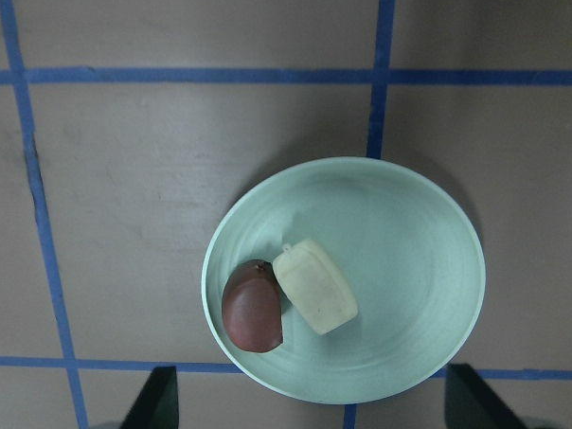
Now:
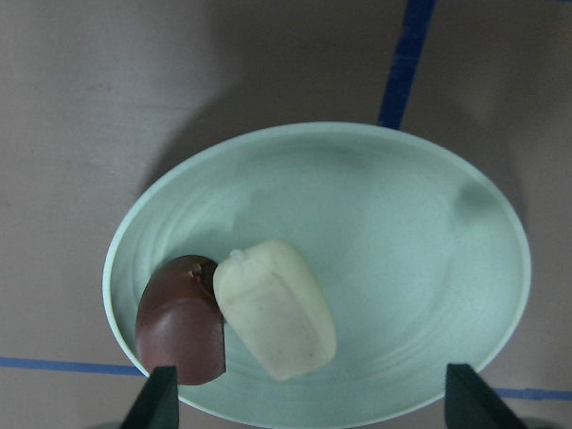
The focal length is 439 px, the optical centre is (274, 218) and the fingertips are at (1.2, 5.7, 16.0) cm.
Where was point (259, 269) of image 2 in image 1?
[301, 252]
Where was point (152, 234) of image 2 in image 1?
[231, 245]
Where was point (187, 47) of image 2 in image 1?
[251, 129]
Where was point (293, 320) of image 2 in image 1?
[325, 285]
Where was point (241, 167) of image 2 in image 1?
[285, 195]
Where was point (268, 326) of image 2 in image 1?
[310, 291]
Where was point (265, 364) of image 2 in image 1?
[310, 320]
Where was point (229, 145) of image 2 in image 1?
[278, 176]
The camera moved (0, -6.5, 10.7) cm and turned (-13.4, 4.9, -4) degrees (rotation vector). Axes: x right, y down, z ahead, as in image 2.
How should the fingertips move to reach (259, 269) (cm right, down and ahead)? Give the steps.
Match in image 1: (301, 252)
Lens distortion: small
Corrected for the turn = (301, 252) rotated by (13.4, -4.9, 4) degrees = (265, 149)
Shift in y = 149 - 269 = -120 px
Pixels from centre = 149 - 218 = -69 px
Depth = (focal length * move down - pixels from centre * move ahead) / shift = (439 * (-6.5) - (-69) * 10.7) / (-120) = (-2853.5 - (-738.3)) / (-120) = -2115.2 / (-120) = 17.6 cm
Right of the camera = (x - centre x) * depth / focal length = (259 - 274) * 17.6 / 439 = -0.6 cm
Down from the camera = (y - centre y) * depth / focal length = (269 - 218) * 17.6 / 439 = 2.0 cm
From the fingertips = (right, down, depth) - fingertips = (-0.6, 2.0, 17.6) - (1.2, 5.7, 16.0) = (-1.8, -3.7, 1.6) cm
Would the fingertips close on that exact spot? no
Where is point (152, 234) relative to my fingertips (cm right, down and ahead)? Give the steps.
Match in image 1: (231, 245)
Lens distortion: small
Corrected for the turn = (231, 245) rotated by (13.4, -4.9, 4) degrees = (193, 137)
Shift in y = 137 - 234 = -97 px
Pixels from centre = 137 - 218 = -81 px
Depth = (focal length * move down - pixels from centre * move ahead) / shift = (439 * (-6.5) - (-81) * 10.7) / (-97) = (-2853.5 - (-866.7)) / (-97) = -1986.8 / (-97) = 20.5 cm
Right of the camera = (x - centre x) * depth / focal length = (152 - 274) * 20.5 / 439 = -5.7 cm
Down from the camera = (y - centre y) * depth / focal length = (234 - 218) * 20.5 / 439 = 0.7 cm
From the fingertips = (right, down, depth) - fingertips = (-5.7, 0.7, 20.5) - (1.2, 5.7, 16.0) = (-6.9, -5.0, 4.5) cm
Would the fingertips close on that exact spot? no
